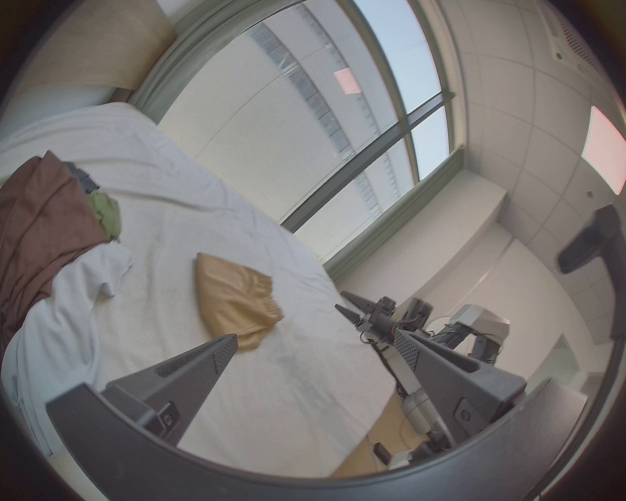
Prompt: Depth of point <297, 145> from the viewer? Roughly is fine.
Response: 4 ft

Prompt: Let me check the distance from point <336, 113> to point <440, 192>. Roughly is fine.
Response: 6 ft

Prompt: Point <208, 152> — depth? Roughly is fine.
Response: 3 ft

